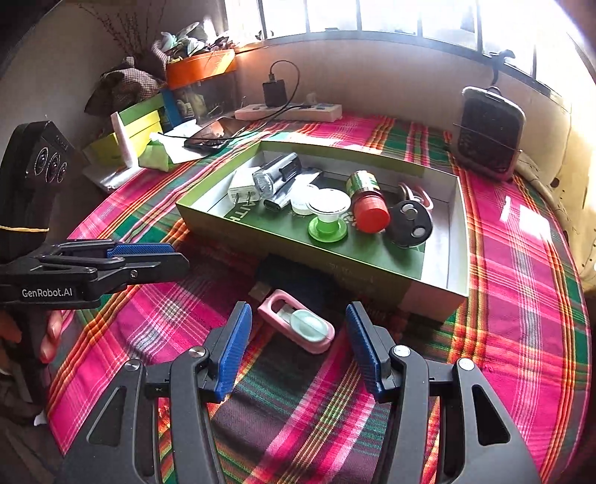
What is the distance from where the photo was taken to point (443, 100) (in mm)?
343

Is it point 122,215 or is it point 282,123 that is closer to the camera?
point 122,215

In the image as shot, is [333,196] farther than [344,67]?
No

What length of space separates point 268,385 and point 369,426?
64mm

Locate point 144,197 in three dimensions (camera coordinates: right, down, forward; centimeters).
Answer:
(-23.3, -8.0, 29.0)

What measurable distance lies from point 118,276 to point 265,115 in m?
0.488

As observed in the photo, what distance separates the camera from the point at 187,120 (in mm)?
562

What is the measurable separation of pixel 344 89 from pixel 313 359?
575mm

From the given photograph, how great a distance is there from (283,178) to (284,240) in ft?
0.336

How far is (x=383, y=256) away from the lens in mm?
173

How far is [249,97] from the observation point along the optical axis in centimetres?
59.9

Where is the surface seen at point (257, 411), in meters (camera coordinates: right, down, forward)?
(-0.022, 0.093, 0.107)

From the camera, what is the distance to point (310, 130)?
383 mm

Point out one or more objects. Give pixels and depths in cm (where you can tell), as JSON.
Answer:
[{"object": "green box", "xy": [458, 231], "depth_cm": 15.6}, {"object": "small heater", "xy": [488, 130]}]

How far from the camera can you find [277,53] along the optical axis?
45.8cm

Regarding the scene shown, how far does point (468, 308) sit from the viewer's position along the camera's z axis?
0.431ft

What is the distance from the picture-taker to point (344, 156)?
237 mm

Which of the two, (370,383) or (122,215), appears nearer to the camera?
(370,383)
